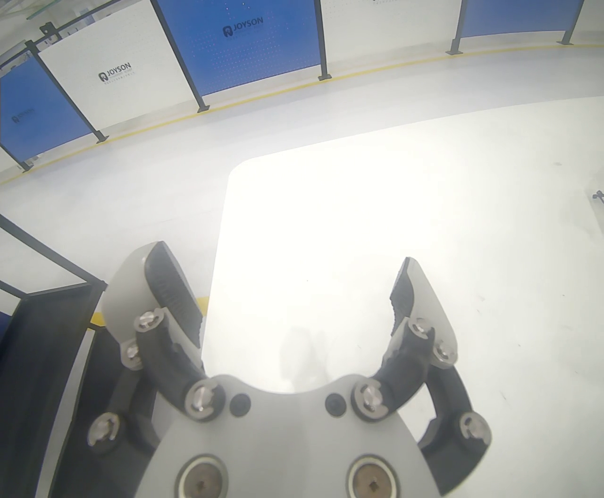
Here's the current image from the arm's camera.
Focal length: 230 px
Of the surface at <62, 93> and the surface at <219, 387>, which is a longer way from the camera?
A. the surface at <219, 387>
B. the surface at <62, 93>
B
Could you estimate how far the surface at <100, 275> is from the camera?
A. 196.5 centimeters
B. 140.3 centimeters
B
distance from camera to the surface at <262, 238>?
A. 151.5 centimeters
B. 324.4 centimeters
C. 33.0 centimeters
D. 70.8 centimeters
C
Please tell me the depth of the surface at <346, 478> as seen from the camera.
A. 7.2 centimeters
B. 4.5 centimeters
C. 2.9 centimeters
B
The surface at <209, 343> — depth?
A. 25.3 centimeters
B. 48.6 centimeters
A
